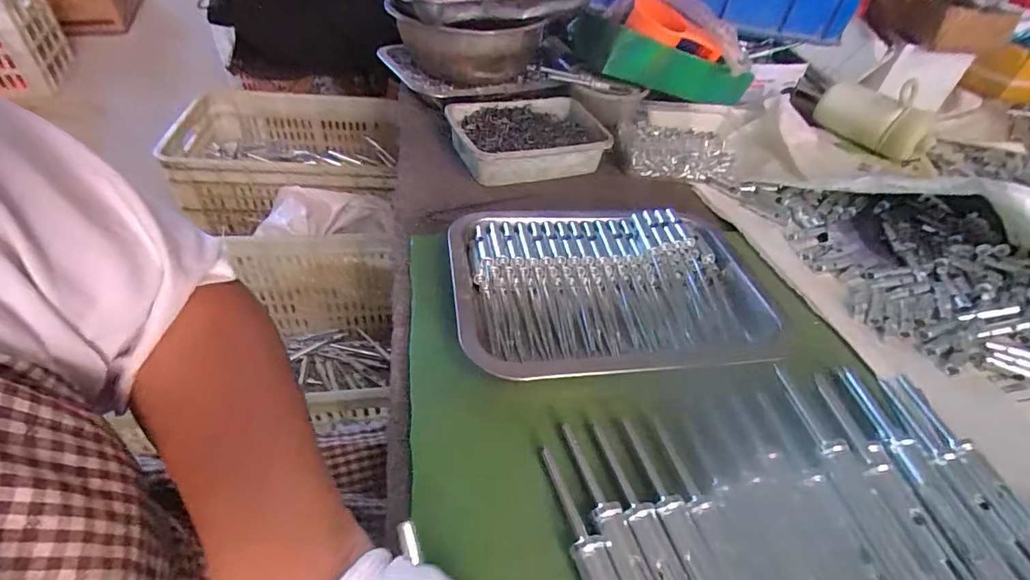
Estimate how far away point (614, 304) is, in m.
0.392
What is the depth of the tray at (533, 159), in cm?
59.9
